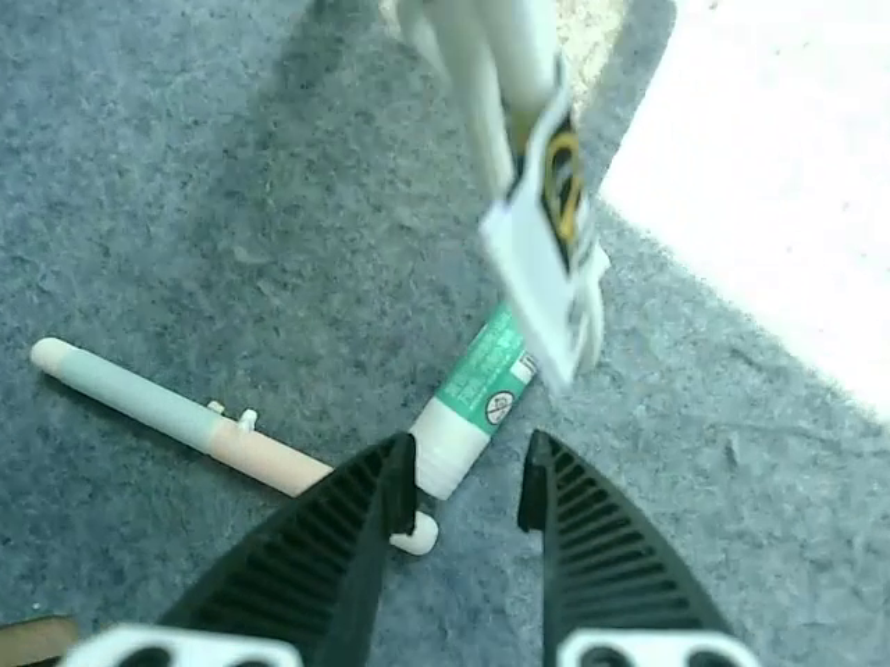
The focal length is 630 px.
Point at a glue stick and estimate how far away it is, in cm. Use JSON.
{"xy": [467, 409], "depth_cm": 17.0}
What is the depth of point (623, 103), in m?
0.20
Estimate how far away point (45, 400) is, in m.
0.21
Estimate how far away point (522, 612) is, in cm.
17.3
